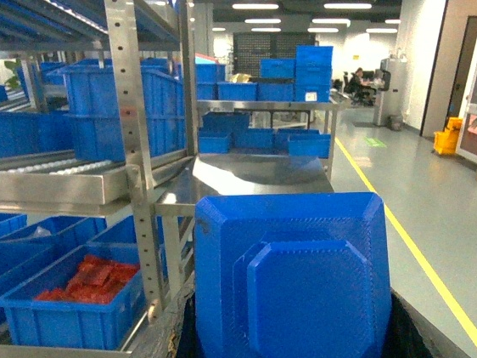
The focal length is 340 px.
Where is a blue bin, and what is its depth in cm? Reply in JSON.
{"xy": [272, 251], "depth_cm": 6.8}
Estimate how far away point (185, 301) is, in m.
0.08
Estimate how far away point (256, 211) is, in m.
0.07
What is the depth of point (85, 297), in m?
1.18
